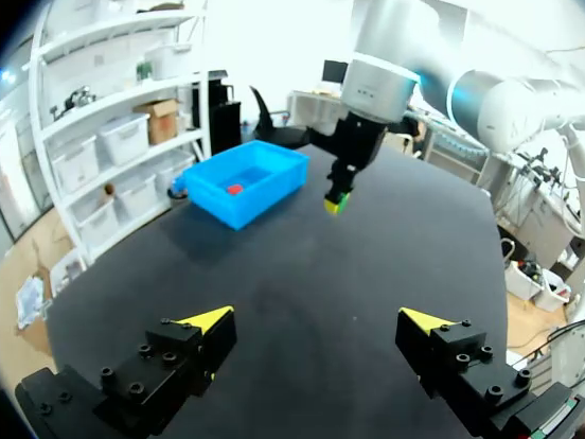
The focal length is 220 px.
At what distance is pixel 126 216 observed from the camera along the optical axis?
1.204 m

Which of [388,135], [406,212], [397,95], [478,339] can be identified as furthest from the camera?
[388,135]

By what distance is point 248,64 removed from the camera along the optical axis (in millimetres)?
1954

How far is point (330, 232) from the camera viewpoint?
398 mm

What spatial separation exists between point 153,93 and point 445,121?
3.107 m

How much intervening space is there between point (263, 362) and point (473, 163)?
10.143 ft

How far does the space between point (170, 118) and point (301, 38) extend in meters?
2.262

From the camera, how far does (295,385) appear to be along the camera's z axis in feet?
0.638

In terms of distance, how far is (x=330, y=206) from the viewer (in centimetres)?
37.9

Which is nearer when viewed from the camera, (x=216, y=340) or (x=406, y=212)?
(x=216, y=340)

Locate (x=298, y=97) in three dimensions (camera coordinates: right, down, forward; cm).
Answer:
(4.5, -173.8, 284.1)

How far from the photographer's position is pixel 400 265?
0.343 meters

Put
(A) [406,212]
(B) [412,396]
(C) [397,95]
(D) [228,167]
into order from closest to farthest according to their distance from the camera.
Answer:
(B) [412,396] → (C) [397,95] → (A) [406,212] → (D) [228,167]

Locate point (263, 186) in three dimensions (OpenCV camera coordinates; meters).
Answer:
(-0.053, -0.060, 0.398)

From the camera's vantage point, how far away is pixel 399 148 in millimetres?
1646

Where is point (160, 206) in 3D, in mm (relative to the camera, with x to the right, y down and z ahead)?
(-928, -100, 1372)

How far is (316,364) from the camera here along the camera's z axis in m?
0.215

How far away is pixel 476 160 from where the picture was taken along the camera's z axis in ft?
6.779

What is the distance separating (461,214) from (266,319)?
1.862 feet

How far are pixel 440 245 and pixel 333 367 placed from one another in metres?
0.336

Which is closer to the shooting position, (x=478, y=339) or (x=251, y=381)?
(x=478, y=339)

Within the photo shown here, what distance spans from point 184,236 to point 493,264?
0.643m
